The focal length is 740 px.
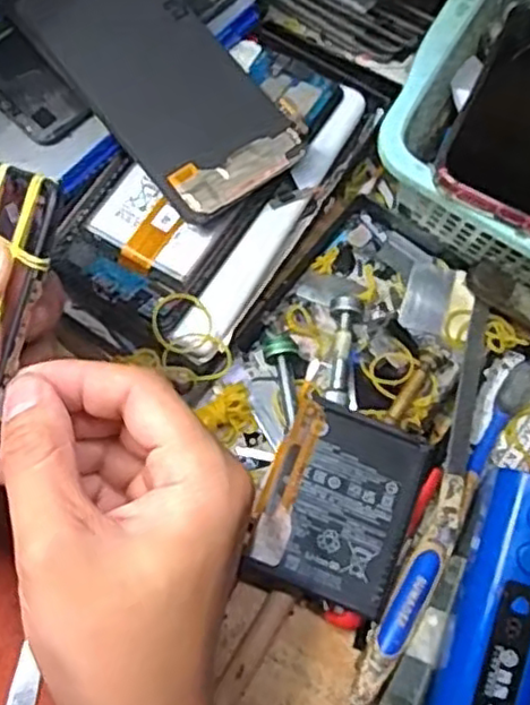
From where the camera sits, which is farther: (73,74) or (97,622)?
(73,74)

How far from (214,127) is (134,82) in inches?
1.93

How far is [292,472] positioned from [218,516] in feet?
0.35

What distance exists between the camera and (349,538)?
1.036 feet

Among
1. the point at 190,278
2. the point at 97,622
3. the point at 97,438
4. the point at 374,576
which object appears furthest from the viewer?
the point at 190,278

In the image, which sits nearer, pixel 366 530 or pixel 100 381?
pixel 100 381

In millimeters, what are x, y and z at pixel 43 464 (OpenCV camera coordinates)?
(-67, 34, 220)

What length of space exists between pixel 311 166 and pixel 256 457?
0.14m

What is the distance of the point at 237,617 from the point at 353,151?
9.18 inches

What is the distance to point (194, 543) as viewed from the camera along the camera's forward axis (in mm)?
218

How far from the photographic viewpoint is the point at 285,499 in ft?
1.05

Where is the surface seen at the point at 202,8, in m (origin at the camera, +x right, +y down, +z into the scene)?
(-0.033, -0.176, 0.396)

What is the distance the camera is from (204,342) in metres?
0.34

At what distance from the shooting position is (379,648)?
303mm

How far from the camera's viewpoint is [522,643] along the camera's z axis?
0.910 feet

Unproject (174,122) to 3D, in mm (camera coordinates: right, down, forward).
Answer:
(-43, -109, 362)

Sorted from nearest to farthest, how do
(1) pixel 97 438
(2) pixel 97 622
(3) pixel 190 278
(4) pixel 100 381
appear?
(2) pixel 97 622 < (4) pixel 100 381 < (1) pixel 97 438 < (3) pixel 190 278

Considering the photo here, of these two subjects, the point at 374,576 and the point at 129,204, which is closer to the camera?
the point at 374,576

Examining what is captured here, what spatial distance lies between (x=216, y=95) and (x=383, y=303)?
13.0 centimetres

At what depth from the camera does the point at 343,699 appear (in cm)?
31.8

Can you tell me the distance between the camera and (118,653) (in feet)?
0.67

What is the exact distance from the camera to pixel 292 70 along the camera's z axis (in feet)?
1.27

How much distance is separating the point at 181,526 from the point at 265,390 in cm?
14.9
